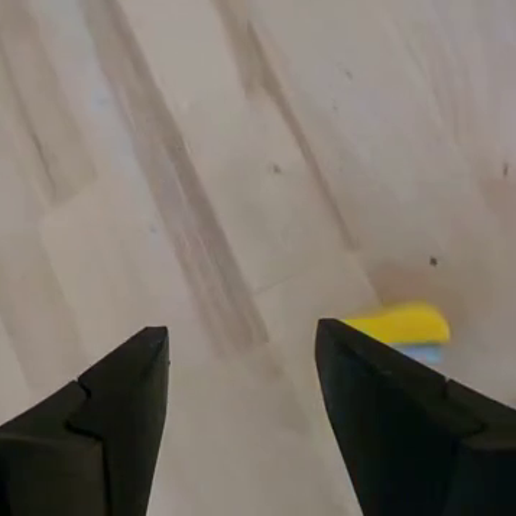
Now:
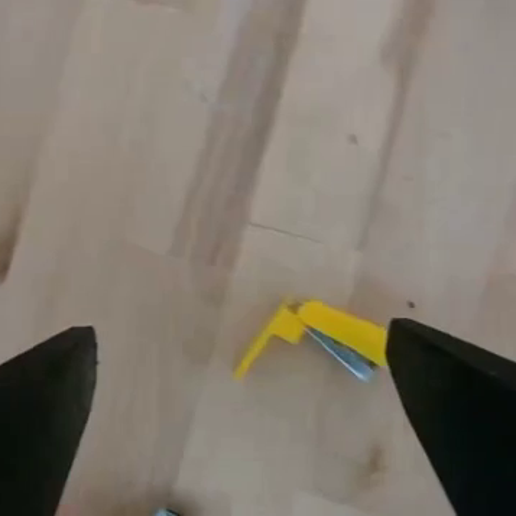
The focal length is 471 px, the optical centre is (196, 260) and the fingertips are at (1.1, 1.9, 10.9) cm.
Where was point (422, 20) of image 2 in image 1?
[252, 34]
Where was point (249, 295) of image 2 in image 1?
[296, 350]
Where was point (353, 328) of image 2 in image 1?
[398, 322]
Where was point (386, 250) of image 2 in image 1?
[375, 233]
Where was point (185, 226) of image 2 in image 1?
[211, 330]
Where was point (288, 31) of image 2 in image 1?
[169, 133]
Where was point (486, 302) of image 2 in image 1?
[499, 209]
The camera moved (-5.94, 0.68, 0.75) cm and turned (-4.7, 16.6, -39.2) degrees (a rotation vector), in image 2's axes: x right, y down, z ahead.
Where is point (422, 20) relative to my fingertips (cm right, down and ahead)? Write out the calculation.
In image 1: (252, 34)
Lens distortion: small
With the camera's turn undone = (252, 34) rotated by (4.7, -16.6, 39.2) degrees = (269, 40)
Parallax in x = 269 - 422 = -153 px
Pixels from centre = 269 - 196 = 73 px
Depth = (focal length × move right - pixels from centre × move ahead) / parallax = (471 × (-5.94) - 73 × 0.75) / (-153) = (-2797.74 - 54.75) / (-153) = -2852.49 / (-153) = 18.6 cm
Right of the camera ≈ 9.1 cm
Down from the camera ≈ -9.6 cm
From the fingertips = (right, down, depth) - fingertips = (9.1, -9.6, 18.6) - (1.1, 1.9, 10.9) = (8.0, -11.5, 7.7) cm
If I closed now, would that point be between the fingertips? no
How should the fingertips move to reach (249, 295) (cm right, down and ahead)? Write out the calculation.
In image 1: (296, 350)
Lens distortion: small
With the camera's turn undone = (296, 350) rotated by (4.7, -16.6, 39.2) degrees = (103, 310)
Parallax in x = 103 - 249 = -146 px
Pixels from centre = 103 - 196 = -93 px
Depth = (focal length × move right - pixels from centre × move ahead) / parallax = (471 × (-5.94) - (-93) × 0.75) / (-146) = (-2797.74 - (-69.75)) / (-146) = -2727.99 / (-146) = 18.7 cm
Right of the camera = (x - centre x) × depth / focal length = (249 - 196) × 18.7 / 471 = 2.1 cm
Down from the camera = (y - centre y) × depth / focal length = (295 - 260) × 18.7 / 471 = 1.4 cm
From the fingertips = (right, down, depth) - fingertips = (2.1, 1.4, 18.7) - (1.1, 1.9, 10.9) = (1.0, -0.5, 7.8) cm
If I closed now, would that point be between the fingertips? no
